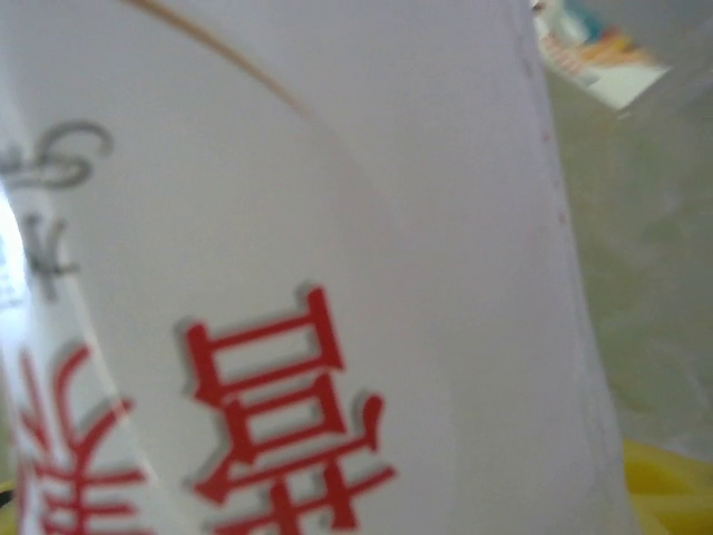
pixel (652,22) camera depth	0.123 m
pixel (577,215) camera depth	0.169 m
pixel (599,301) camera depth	0.167 m
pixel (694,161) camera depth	0.167 m
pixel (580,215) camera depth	0.169 m
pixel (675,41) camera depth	0.123 m
